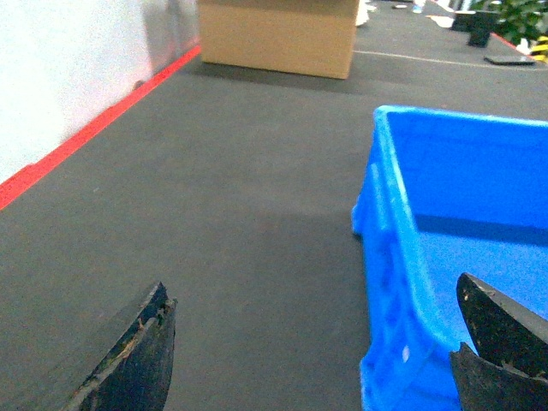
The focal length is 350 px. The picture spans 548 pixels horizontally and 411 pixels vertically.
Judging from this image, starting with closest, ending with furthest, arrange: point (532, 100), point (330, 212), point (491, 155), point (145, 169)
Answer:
point (491, 155)
point (330, 212)
point (145, 169)
point (532, 100)

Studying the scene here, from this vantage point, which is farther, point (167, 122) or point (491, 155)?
point (167, 122)

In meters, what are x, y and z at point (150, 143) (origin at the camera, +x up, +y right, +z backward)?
(0.140, -0.262, -0.688)

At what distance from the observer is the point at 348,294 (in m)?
0.419

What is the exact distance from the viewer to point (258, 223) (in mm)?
514

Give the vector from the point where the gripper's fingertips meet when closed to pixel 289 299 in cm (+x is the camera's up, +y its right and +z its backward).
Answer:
(-7.9, 0.0, -31.0)

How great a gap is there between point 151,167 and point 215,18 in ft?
2.081

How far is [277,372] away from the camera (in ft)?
1.122

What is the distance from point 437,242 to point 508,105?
0.743 metres

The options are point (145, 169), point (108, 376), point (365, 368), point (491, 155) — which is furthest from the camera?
point (145, 169)

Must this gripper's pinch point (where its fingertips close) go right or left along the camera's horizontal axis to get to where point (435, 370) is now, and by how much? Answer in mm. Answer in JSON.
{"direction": "right", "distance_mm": 87}

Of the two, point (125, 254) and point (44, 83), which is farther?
point (44, 83)

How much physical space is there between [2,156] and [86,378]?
65.7 centimetres

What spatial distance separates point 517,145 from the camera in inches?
17.16

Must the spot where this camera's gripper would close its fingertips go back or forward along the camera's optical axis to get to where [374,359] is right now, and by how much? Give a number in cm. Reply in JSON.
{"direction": "forward", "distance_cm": 21.2}

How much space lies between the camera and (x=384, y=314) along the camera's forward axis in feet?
0.964

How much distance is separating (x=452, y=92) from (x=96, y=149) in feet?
3.220

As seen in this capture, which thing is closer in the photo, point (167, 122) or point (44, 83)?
point (44, 83)

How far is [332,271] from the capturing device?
1.464 feet

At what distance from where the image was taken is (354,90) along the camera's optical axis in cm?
99.4

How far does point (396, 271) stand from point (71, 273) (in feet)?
1.247

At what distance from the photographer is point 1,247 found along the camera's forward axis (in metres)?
0.449

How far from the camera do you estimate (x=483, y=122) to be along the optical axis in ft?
1.370

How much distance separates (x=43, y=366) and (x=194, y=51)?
1138 millimetres

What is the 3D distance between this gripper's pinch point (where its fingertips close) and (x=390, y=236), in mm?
211

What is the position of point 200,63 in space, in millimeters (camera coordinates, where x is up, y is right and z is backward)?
(477, -258, -1096)

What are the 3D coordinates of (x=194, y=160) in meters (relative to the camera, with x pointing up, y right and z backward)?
(0.099, -0.163, -0.647)
